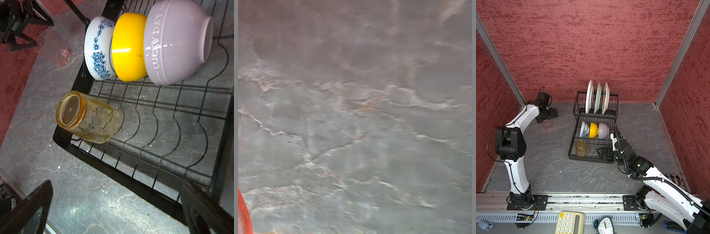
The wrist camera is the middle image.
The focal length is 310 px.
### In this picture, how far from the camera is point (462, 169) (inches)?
~9.7 inches

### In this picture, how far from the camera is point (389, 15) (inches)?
~8.9 inches

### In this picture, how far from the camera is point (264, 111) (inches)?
~7.4 inches

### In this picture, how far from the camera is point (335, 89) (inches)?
~8.2 inches

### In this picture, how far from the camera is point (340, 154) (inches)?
~8.3 inches

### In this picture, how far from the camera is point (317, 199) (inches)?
~8.0 inches

